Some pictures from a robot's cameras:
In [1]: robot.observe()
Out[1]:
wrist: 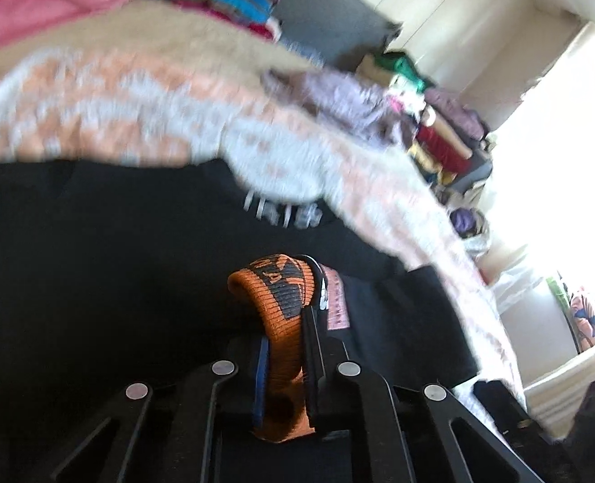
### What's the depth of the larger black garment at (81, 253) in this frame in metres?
0.125

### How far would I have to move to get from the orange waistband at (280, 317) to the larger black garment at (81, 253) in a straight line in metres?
0.121

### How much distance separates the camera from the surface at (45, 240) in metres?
0.111

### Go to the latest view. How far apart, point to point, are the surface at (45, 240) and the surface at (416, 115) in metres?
1.788

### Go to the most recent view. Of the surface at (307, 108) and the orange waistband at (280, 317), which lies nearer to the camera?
orange waistband at (280, 317)

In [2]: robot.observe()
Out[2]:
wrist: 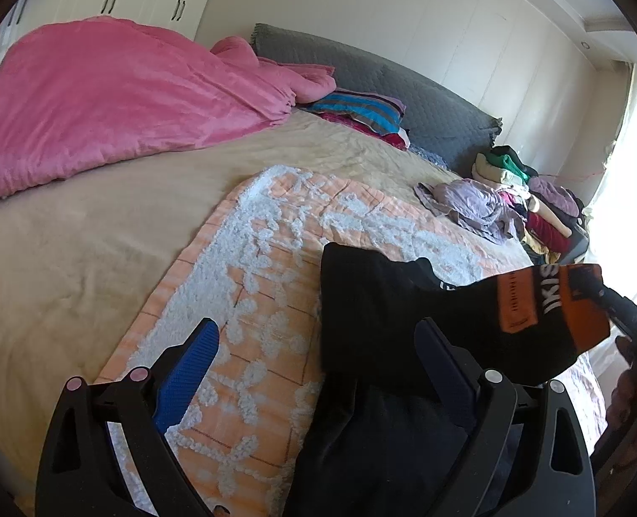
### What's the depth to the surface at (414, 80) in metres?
1.556

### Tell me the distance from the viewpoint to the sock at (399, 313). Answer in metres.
0.254

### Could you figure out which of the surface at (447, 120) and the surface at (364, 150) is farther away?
surface at (447, 120)

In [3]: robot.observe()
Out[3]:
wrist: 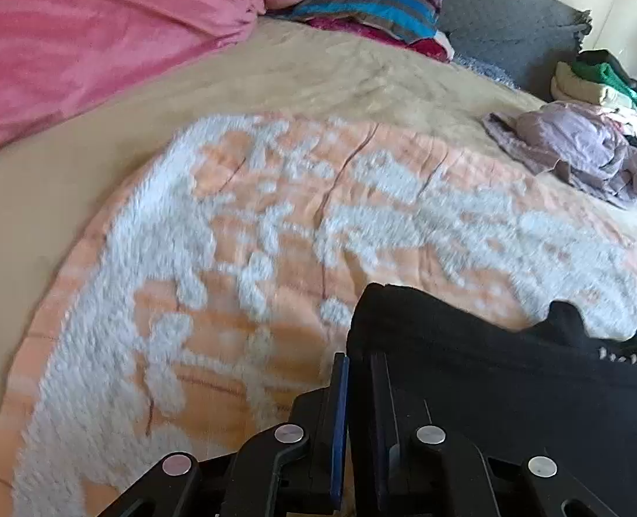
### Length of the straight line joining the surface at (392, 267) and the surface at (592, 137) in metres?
0.662

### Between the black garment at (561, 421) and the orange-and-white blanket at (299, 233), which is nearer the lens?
black garment

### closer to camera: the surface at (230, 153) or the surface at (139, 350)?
surface at (139, 350)

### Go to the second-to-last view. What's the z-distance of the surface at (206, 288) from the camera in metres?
0.237

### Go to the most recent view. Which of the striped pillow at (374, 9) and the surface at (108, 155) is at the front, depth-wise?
surface at (108, 155)

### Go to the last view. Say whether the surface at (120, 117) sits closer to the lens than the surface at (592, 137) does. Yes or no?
yes

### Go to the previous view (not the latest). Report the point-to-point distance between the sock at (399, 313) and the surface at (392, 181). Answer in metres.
0.644

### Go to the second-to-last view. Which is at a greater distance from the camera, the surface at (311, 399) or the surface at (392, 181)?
surface at (392, 181)

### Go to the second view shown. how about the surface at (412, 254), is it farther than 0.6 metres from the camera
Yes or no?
no

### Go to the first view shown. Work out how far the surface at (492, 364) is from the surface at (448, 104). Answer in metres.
1.768

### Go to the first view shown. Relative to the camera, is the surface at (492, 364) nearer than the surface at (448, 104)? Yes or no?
yes

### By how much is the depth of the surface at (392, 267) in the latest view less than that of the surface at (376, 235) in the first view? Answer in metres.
0.161

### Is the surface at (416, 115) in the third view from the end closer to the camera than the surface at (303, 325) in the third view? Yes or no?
no

